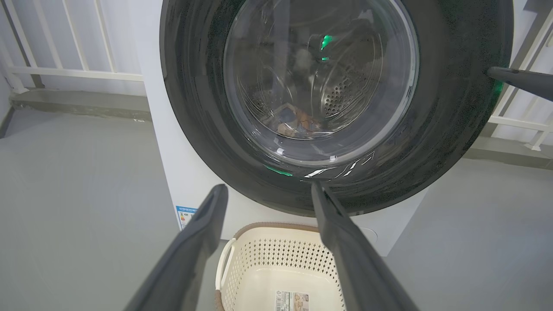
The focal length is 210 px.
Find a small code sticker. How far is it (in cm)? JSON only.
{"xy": [294, 299], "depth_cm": 46.0}
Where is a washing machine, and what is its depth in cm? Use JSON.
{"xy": [335, 92], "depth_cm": 36.1}
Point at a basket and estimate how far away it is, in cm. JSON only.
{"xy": [277, 277], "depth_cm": 50.2}
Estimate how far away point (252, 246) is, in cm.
48.8
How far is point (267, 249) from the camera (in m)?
0.503
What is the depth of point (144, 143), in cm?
96.6
